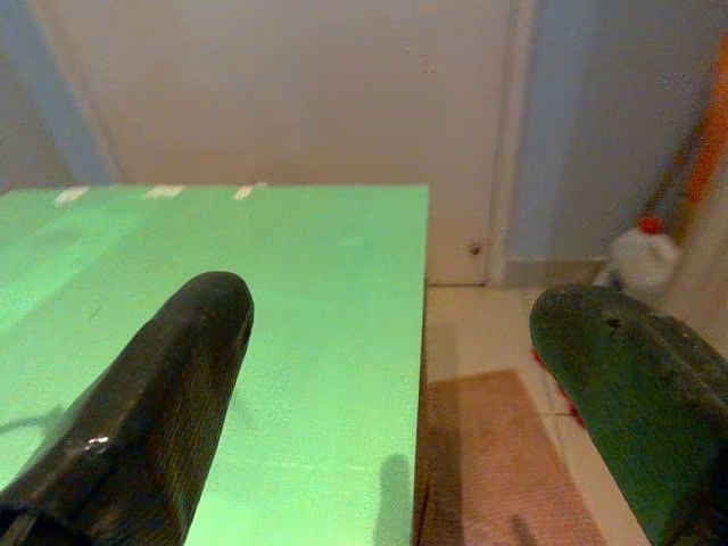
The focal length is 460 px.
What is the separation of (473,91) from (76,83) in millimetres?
860

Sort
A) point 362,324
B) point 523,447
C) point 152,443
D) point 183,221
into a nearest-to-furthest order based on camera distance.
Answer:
point 152,443 < point 362,324 < point 183,221 < point 523,447

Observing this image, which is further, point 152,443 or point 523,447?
point 523,447

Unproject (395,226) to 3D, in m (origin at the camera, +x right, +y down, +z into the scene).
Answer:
(0.037, -0.047, 0.504)

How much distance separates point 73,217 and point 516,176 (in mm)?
818

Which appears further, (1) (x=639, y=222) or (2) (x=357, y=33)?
(1) (x=639, y=222)

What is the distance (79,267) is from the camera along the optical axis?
0.485 m

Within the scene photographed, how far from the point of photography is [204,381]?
0.246ft

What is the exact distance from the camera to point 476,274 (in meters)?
1.158

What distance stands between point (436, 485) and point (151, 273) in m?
0.623

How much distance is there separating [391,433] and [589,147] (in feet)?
2.773

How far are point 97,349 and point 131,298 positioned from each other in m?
0.068

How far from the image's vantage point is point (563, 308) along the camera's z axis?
0.092 metres

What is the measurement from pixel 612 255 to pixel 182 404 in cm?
102.1

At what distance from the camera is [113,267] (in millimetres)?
480

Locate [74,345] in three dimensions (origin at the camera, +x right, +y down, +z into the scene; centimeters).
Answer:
(-24.1, 6.3, 38.5)

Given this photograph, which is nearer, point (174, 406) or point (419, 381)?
point (174, 406)

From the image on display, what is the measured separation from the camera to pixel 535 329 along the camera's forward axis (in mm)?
105

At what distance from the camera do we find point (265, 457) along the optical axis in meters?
0.291

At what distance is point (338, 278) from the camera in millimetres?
436

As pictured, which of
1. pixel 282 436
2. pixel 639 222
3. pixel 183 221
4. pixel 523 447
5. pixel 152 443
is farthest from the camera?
pixel 639 222

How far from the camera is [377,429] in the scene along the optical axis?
301mm

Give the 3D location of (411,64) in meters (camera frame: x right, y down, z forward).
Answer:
(0.096, -0.400, 0.889)
